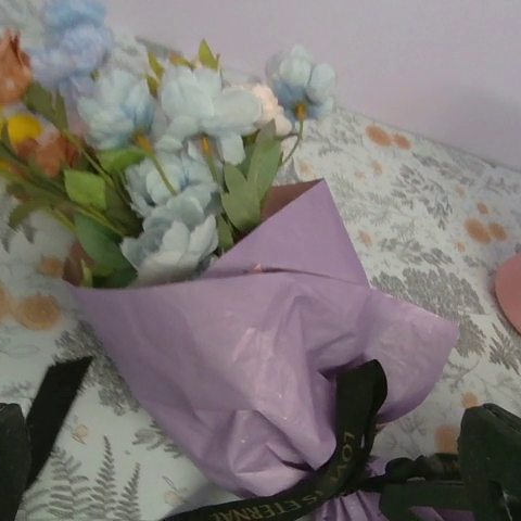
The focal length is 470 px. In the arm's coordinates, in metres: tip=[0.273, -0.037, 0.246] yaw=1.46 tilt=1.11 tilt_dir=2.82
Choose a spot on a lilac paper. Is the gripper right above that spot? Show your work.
Lilac paper: at (229, 344)
Going straight down, the gripper lands: below the picture
Gap right in the picture: about 0.043 m
Gap up in the picture: about 0.083 m
Picture right, in the arm's axes = (cos(yaw), sin(yaw)) = (cos(1.46), sin(1.46)) = (0.111, 0.994)
Picture up, in the arm's axes = (-sin(yaw), cos(yaw)) = (-0.994, 0.111)
Move = gap right * picture right + gap up * picture up = 0.043 * (0.111, 0.994) + 0.083 * (-0.994, 0.111) = (-0.078, 0.052) m
New position = tip + move = (0.273, -0.037) + (-0.078, 0.052) = (0.195, 0.015) m
Distance to move = sqrt((-0.078)^2 + 0.052^2) = 0.094 m
Lined up (within 0.02 m)? 0.094 >= 0.02, so no
